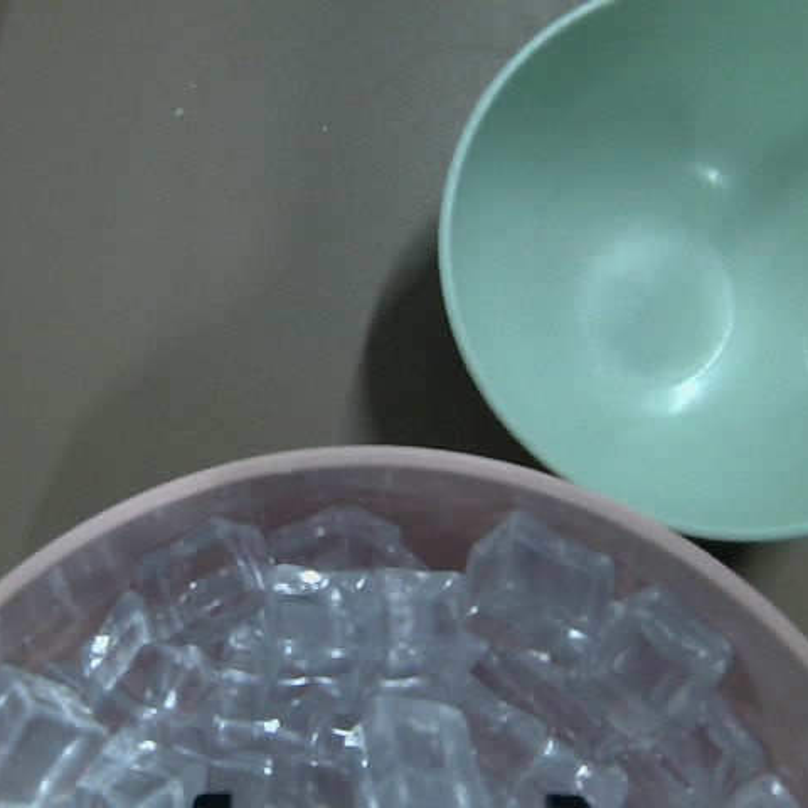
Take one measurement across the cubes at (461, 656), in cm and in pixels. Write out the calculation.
Actual span ≈ 13.6 cm
Opposite edges: (24, 656), (729, 656)
Span in pixels = 729 − 24 = 705 px
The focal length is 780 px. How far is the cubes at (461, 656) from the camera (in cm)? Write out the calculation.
Distance from the camera = focal length × actual span / span in pixels = 780 × 13.6 / 705 = 15.0 cm
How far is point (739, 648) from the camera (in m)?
0.143
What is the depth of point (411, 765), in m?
0.159
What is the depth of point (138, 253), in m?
0.243
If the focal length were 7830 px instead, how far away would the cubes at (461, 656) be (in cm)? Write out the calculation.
Distance from the camera = focal length × actual span / span in pixels = 7830 × 13.6 / 705 = 151.0 cm
